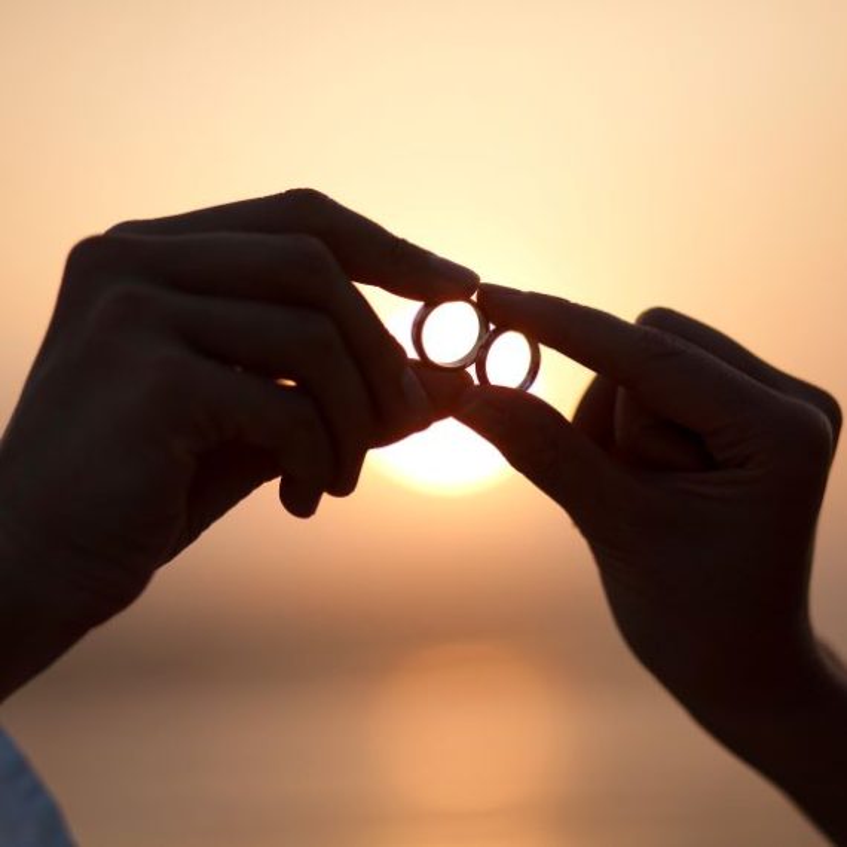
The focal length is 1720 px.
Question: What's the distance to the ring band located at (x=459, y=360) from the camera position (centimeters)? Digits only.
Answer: 47.6

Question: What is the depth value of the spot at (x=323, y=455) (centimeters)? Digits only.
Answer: 40.9

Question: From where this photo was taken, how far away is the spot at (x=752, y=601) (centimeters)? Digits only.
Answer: 47.0

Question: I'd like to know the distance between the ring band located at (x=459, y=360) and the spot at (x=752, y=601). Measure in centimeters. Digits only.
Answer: 10.4

